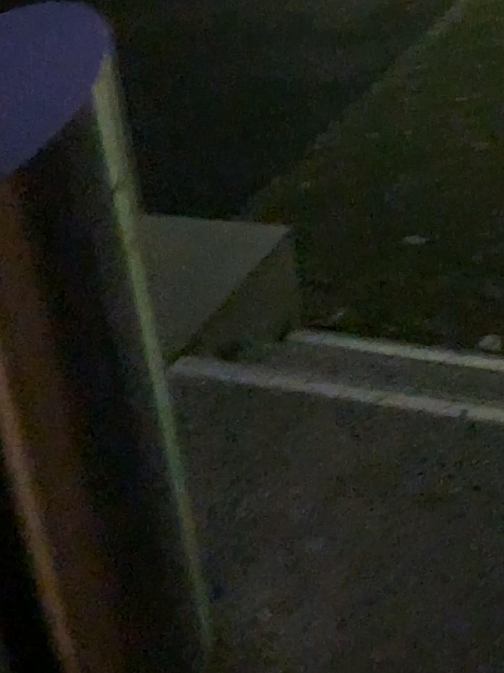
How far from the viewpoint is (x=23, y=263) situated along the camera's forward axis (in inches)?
44.8

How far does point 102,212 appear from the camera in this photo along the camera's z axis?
3.96ft

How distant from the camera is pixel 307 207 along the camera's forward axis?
4256 mm

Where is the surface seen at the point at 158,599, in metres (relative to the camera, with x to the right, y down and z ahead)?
(-0.13, 0.38, 1.50)

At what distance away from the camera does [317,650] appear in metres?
1.69

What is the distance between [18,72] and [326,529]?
3.54ft

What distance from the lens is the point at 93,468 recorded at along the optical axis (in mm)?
1304

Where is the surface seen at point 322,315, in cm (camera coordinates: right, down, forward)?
(24, -7, 337)

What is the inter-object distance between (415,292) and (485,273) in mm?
290

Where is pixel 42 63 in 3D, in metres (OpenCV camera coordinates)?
(-0.26, -0.34, 1.22)

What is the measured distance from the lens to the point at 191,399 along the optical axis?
239 centimetres

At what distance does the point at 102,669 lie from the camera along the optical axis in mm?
1440

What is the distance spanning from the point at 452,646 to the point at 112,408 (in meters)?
0.74

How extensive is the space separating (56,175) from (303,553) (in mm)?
1005

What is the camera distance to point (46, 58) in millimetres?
1226

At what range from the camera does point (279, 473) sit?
2094 mm
